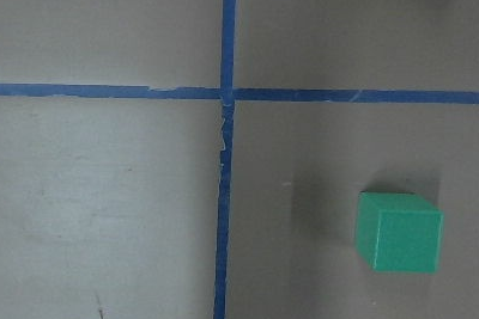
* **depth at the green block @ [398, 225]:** 41.5 cm
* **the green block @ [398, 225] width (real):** 6.2 cm
